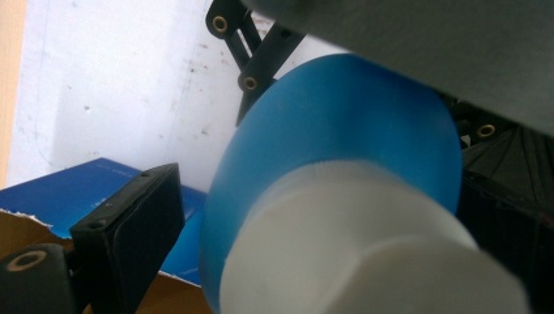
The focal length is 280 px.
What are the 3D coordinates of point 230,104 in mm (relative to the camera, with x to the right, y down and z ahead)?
(-58, -66, 352)

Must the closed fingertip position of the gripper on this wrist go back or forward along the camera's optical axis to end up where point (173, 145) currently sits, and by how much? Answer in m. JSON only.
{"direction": "forward", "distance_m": 0.256}

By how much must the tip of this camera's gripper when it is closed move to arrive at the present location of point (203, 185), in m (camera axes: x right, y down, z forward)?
(-0.109, 0.030, 0.267)

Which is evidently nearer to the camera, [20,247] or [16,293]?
[16,293]

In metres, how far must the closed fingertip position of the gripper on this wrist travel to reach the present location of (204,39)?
0.283

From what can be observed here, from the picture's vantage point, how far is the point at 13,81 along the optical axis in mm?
360

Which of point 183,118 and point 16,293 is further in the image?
point 183,118

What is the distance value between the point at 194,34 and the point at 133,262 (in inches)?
12.22

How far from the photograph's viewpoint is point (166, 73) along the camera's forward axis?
0.348 meters

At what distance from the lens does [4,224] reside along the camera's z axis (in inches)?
10.55

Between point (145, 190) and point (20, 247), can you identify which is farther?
point (20, 247)

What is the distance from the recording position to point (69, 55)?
1.142 feet

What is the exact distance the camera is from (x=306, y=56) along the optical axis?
33.2 cm

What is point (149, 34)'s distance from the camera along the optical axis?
337 millimetres

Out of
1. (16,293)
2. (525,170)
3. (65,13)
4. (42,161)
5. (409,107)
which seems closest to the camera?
(16,293)

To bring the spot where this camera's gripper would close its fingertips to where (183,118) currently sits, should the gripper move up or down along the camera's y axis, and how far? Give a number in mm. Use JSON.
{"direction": "up", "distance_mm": 57}

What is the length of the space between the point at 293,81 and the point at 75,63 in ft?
1.233

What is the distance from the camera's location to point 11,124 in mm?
374

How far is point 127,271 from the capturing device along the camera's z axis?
3.23 inches

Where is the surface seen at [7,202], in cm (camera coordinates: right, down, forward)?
(-22.5, 3.7, 23.5)

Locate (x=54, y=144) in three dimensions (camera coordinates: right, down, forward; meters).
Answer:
(-0.300, -0.017, 0.378)

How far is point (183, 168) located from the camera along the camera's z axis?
37.7 cm

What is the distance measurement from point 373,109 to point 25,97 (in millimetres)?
457

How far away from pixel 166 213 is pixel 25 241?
0.993 ft

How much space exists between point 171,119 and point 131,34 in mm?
110

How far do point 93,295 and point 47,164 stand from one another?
0.406 m

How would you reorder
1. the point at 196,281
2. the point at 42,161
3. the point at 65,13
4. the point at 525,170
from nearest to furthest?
the point at 196,281 → the point at 65,13 → the point at 42,161 → the point at 525,170
